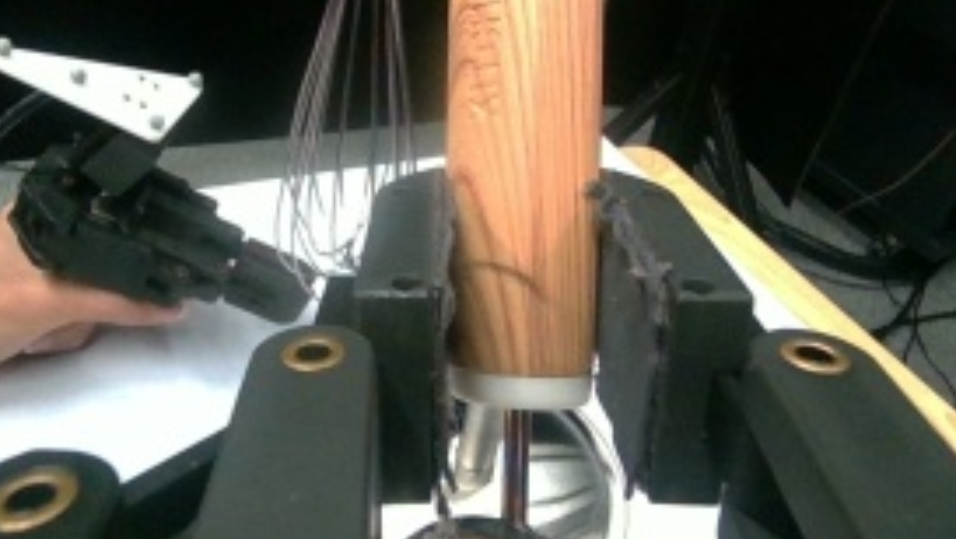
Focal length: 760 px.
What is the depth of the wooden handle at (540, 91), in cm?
10.6
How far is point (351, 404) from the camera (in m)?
0.065
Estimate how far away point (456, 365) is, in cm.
10.2
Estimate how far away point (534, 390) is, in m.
0.096
